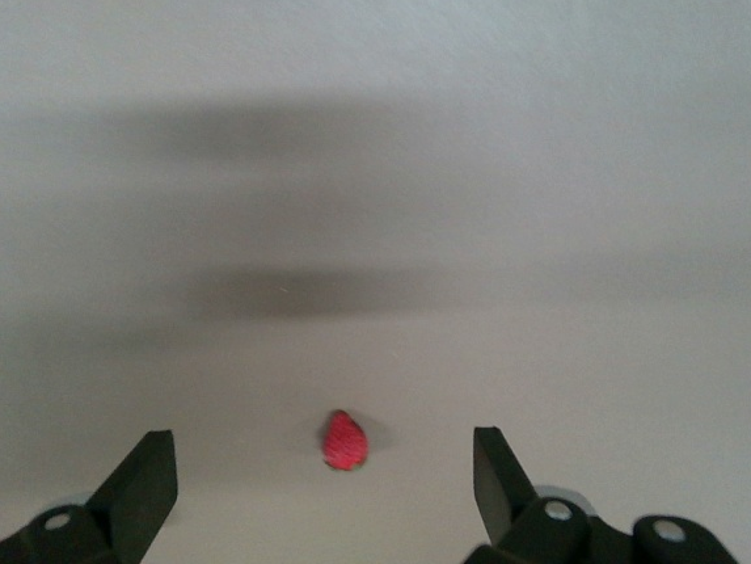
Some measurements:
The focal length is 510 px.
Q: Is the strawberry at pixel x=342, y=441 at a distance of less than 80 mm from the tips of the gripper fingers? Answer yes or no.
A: no
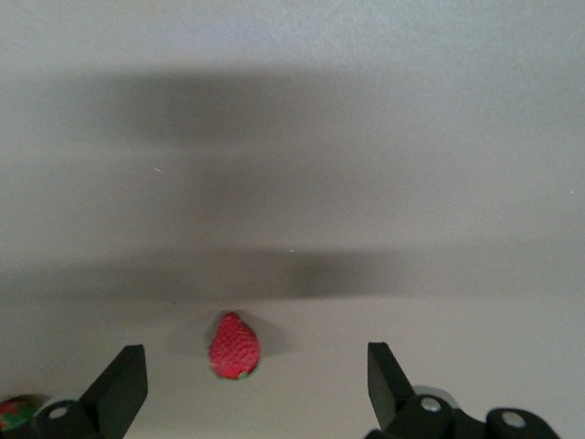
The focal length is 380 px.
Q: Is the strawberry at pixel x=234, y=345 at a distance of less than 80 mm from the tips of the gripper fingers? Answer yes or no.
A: yes
